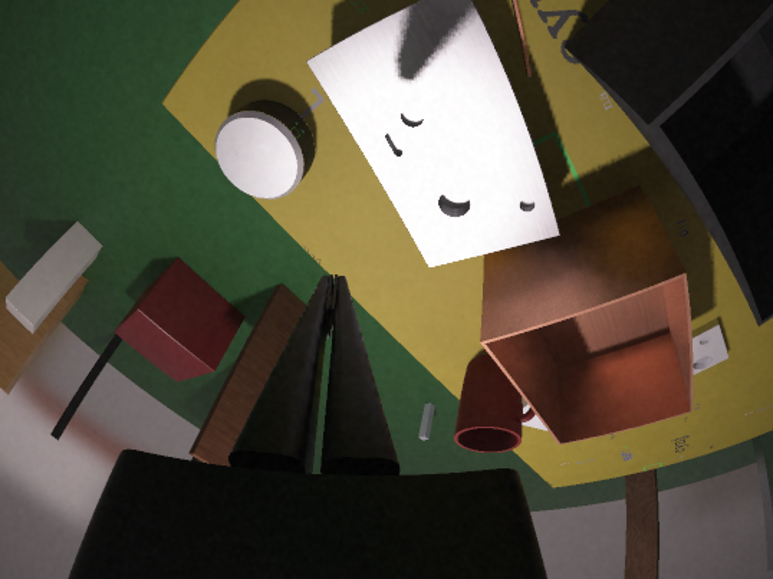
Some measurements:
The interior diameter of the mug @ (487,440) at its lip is 0.07 m.
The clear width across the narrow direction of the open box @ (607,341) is 0.15 m.
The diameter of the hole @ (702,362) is 0.03 m.
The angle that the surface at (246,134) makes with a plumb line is 90 degrees.
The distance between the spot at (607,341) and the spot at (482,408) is 0.17 m.
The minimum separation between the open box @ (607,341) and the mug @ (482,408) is 0.01 m.
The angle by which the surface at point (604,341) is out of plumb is 90 degrees.
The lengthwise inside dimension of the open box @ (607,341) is 0.21 m.
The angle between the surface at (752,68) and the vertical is 90 degrees.
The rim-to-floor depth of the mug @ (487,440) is 0.09 m.
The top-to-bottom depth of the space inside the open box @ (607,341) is 0.11 m.
